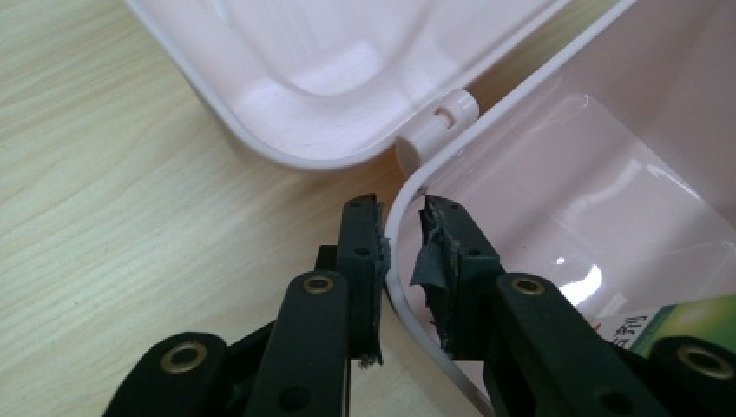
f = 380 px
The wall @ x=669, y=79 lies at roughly 8 inches from the camera.
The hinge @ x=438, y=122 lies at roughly 4 inches from the camera.
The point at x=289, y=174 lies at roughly 8 inches from the camera.
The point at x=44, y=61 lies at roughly 9 inches from the camera.
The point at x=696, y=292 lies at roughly 8 inches from the camera.
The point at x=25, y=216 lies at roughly 8 inches from the camera.
